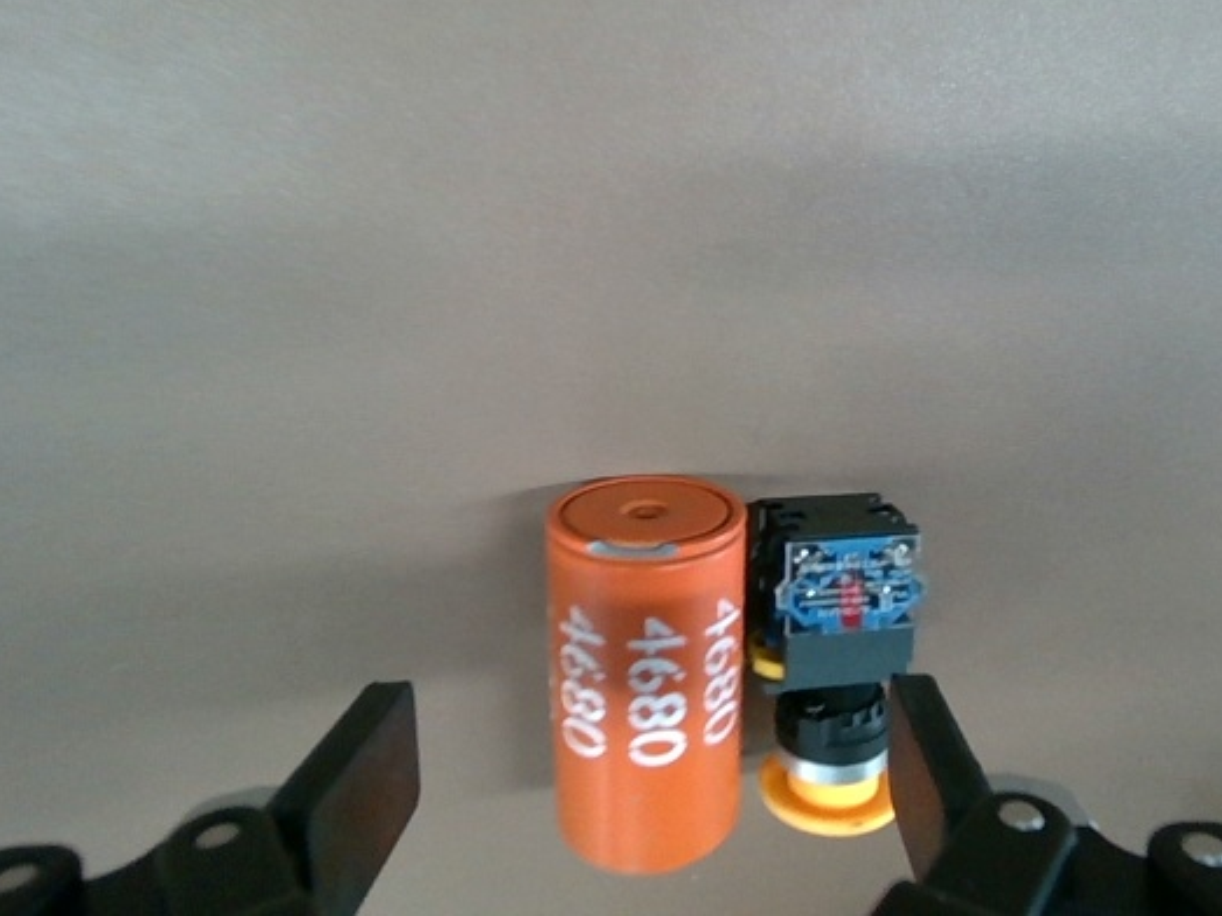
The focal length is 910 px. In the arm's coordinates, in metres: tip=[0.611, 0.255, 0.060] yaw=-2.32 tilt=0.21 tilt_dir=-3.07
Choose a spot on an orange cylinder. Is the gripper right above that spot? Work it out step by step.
Orange cylinder: at (646, 547)
Going straight down, the gripper lands at: (642, 628)
Error right in the image ≈ 0.002 m
Error up in the image ≈ 0.015 m
Image right, in the arm's axes = (cos(yaw), sin(yaw)) = (cos(-2.32), sin(-2.32)) = (-0.681, -0.732)
Image up, in the arm's axes = (-sin(yaw), cos(yaw)) = (0.732, -0.681)
Move = error right × image right + error up × image up = 0.002 × (-0.681, -0.732) + 0.015 × (0.732, -0.681) = (0.010, -0.012) m
Target = tip + move = (0.611, 0.255) + (0.010, -0.012) = (0.621, 0.243) m
Distance to move = √(0.010² + (-0.012)²) = 0.016 m
Lined up (within 0.02 m)? 0.016 < 0.02, so yes
